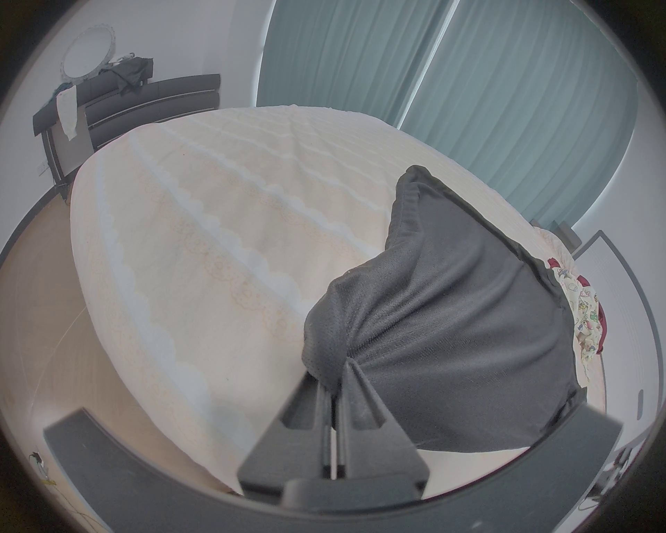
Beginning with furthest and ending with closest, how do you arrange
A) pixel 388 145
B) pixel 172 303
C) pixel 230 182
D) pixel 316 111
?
1. pixel 316 111
2. pixel 388 145
3. pixel 230 182
4. pixel 172 303

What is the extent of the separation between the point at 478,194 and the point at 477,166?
947 millimetres

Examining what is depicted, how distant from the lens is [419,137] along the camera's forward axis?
45.04 inches

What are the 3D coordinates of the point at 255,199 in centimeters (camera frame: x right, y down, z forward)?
(-7.4, -6.5, 16.1)

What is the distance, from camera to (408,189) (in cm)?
25.4

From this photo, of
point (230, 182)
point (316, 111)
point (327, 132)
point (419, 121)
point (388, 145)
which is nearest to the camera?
point (230, 182)

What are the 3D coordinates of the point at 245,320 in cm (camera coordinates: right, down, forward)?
(-5.0, 3.1, 9.6)

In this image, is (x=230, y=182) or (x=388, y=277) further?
(x=230, y=182)

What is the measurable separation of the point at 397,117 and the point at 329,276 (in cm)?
161.9

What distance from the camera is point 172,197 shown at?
133mm

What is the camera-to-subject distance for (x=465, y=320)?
12.8 centimetres

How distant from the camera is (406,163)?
396 millimetres

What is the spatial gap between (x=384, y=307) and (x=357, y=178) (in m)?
0.206

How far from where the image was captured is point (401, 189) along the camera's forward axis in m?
0.251

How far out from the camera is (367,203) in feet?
0.690

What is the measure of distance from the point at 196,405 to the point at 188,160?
26.7 cm

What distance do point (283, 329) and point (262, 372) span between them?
2.6 cm

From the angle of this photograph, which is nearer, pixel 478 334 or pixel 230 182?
pixel 478 334

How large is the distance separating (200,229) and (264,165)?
0.439ft

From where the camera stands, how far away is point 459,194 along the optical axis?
39.9 centimetres

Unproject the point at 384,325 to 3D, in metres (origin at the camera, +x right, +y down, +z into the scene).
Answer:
(0.033, 0.037, 0.109)

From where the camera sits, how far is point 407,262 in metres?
0.145

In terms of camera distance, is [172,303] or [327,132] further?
[327,132]
